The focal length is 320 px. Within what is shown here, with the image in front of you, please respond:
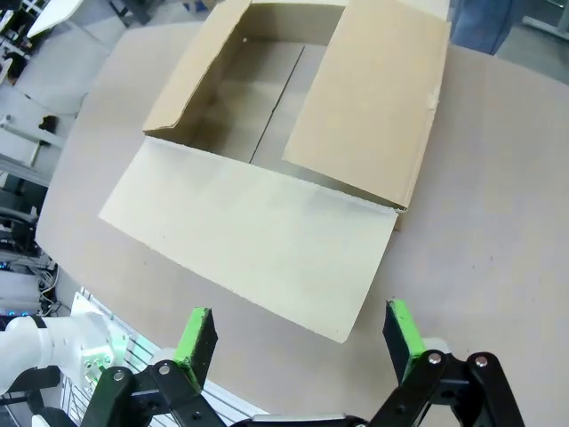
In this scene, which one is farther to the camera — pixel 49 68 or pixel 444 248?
pixel 49 68

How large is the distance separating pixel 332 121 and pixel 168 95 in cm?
22.5

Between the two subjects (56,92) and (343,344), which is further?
(56,92)

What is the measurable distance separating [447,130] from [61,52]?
3.747m

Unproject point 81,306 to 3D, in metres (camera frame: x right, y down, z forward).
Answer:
(-0.518, 0.218, 0.686)

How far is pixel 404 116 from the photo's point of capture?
289 mm

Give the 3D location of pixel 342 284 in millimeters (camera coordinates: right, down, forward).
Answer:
(50, 56, 275)

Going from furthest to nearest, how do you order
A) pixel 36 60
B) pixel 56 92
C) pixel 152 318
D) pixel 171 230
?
pixel 36 60 → pixel 56 92 → pixel 152 318 → pixel 171 230

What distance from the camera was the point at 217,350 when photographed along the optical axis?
425 millimetres

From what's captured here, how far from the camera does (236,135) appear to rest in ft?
1.558

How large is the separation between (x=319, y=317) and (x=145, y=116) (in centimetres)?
50.5

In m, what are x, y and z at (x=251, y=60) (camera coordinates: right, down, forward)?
(-0.058, -0.272, 0.499)

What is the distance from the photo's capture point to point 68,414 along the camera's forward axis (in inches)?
27.27

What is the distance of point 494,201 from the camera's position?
345 mm

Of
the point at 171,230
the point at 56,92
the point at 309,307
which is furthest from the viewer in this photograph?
the point at 56,92

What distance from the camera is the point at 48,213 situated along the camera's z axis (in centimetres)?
62.3

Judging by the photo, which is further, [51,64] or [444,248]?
[51,64]

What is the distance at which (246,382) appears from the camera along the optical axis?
1.318ft

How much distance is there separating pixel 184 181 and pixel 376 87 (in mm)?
236

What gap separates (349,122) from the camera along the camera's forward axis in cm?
29.1

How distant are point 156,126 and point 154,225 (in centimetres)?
11.9

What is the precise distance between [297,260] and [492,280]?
9.59 inches

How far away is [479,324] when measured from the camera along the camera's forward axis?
1.068 ft
